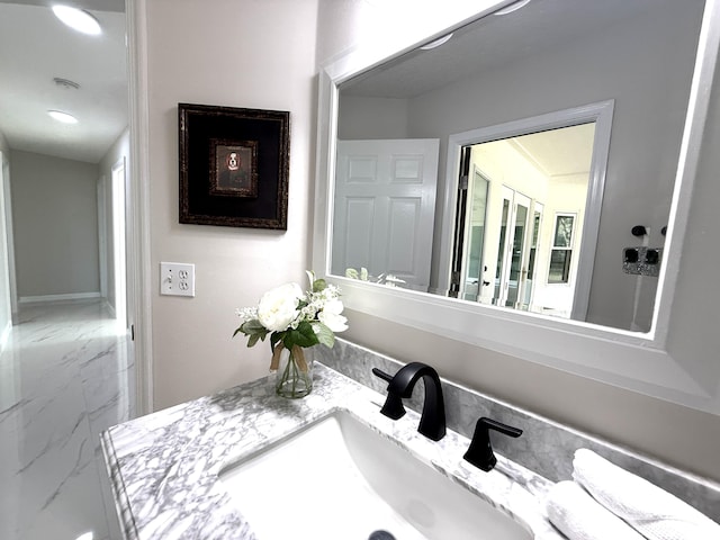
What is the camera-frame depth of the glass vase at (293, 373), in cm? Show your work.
Edges: (299, 348), (298, 398)
Physical span across the view ~ 13.6 cm
Span in pixels = sqrt((299 - 298)**2 + (398 - 348)**2) = 50 px
Focal length ~ 290 px
Distance = focal length * physical span / span in pixels = 290 * 13.6 / 50 = 78.9 cm
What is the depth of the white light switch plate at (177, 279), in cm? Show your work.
Edges: (177, 262), (177, 296)
Physical span across the view ~ 11.7 cm
Span in pixels = 296 - 262 = 34 px
Distance = focal length * physical span / span in pixels = 290 * 11.7 / 34 = 99.8 cm
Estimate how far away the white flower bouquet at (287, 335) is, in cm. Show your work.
Edges: (247, 347), (331, 284)
Physical span across the view ~ 26.0 cm
Span in pixels = sqrt((331 - 247)**2 + (347 - 284)**2) = 105 px
Distance = focal length * physical span / span in pixels = 290 * 26.0 / 105 = 71.8 cm
